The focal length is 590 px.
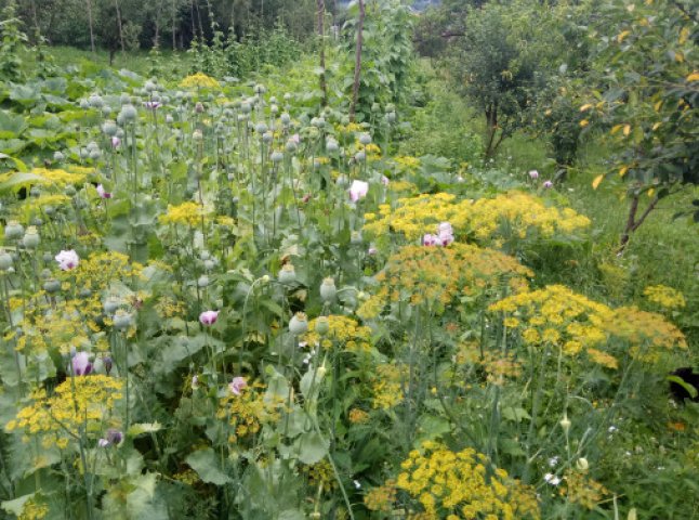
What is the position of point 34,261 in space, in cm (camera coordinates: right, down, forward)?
(-111, 1, 205)

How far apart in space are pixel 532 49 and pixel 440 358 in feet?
18.4

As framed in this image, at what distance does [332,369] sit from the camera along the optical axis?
2113 mm

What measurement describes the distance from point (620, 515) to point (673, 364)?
4.14 feet

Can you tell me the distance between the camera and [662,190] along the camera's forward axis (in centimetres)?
267

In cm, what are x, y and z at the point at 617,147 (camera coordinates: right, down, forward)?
(153, -64, 335)

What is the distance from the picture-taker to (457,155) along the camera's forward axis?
22.2 ft

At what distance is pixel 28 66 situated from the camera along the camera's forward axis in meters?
8.12

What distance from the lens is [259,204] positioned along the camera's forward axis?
10.5 feet

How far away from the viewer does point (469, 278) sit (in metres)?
1.80

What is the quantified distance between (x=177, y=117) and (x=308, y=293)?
11.6ft

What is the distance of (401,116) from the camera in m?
7.67

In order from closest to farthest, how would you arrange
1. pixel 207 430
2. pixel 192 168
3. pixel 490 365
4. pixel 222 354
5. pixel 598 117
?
pixel 490 365, pixel 207 430, pixel 222 354, pixel 598 117, pixel 192 168

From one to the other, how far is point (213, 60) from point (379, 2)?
14.8 ft

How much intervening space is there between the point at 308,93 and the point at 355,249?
4217 millimetres

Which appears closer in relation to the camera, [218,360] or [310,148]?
[218,360]

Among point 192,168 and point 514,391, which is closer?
point 514,391

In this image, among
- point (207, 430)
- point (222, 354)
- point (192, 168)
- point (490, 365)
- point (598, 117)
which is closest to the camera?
point (490, 365)

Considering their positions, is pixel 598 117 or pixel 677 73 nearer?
pixel 677 73

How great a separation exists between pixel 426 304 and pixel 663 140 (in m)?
1.63

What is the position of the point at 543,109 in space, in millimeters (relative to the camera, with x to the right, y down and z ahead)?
(2155, -1662, 6496)

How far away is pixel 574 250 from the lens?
4207mm

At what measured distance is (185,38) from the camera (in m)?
27.2
